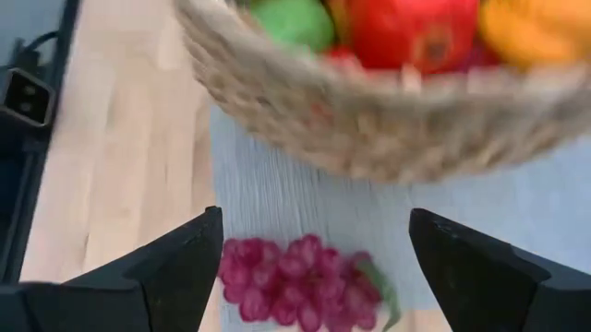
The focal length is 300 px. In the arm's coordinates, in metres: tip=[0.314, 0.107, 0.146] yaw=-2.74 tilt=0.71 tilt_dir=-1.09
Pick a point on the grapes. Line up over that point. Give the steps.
Grapes: at (299, 275)
Where the gripper would land: (317, 247)
Offset right in the picture ≈ -0.013 m
Offset up in the picture ≈ -0.020 m
Picture right, in the arm's axes = (cos(yaw), sin(yaw)) = (cos(-2.74), sin(-2.74)) = (-0.920, -0.391)
Picture up, in the arm's axes = (-sin(yaw), cos(yaw)) = (0.391, -0.920)
Move = offset right × picture right + offset up × picture up = -0.013 × (-0.920, -0.391) + (-0.020) × (0.391, -0.920) = (0.004, 0.023) m
Goal = tip + move = (0.314, 0.107) + (0.004, 0.023) = (0.318, 0.130) m
Length of the move = √(0.004² + 0.023²) = 0.023 m
Lined up to begin with (within 0.02 m)? 0.023 ≥ 0.02, so no
